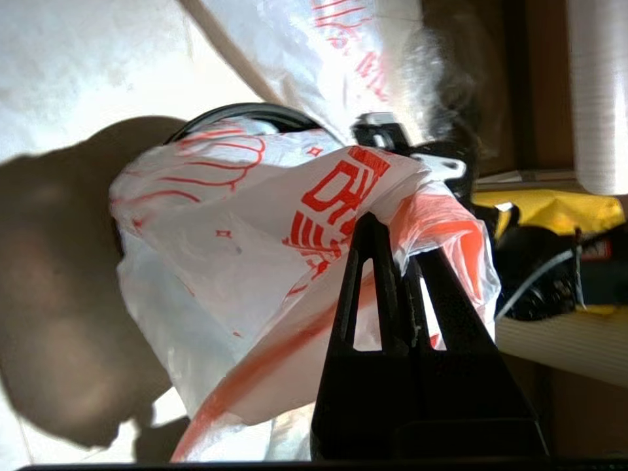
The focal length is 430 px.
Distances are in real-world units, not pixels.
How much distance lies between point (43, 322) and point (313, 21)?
1.769 ft

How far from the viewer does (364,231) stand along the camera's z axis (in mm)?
133

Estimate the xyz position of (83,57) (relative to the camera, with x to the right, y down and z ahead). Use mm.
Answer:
(-288, -223, 564)

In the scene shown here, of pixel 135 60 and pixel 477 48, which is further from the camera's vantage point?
pixel 477 48

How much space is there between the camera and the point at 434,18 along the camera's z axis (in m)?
0.898

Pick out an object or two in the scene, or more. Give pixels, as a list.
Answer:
- small round black bin [239, 112]

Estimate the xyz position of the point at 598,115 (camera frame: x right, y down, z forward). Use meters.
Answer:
(0.410, -0.173, 0.581)

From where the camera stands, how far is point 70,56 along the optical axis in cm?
55.7

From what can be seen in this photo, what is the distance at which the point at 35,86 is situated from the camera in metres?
0.543

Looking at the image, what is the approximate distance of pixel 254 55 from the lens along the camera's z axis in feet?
2.016

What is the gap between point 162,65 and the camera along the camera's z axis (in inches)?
24.05

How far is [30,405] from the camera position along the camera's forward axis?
21.64 inches

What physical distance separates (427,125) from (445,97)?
0.081 m

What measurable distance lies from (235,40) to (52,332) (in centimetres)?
44.9

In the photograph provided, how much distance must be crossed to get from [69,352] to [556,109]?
1.099m

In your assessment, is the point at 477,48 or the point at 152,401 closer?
the point at 152,401

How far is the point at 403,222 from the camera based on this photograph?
0.130 m

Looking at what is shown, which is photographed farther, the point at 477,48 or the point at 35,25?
the point at 477,48
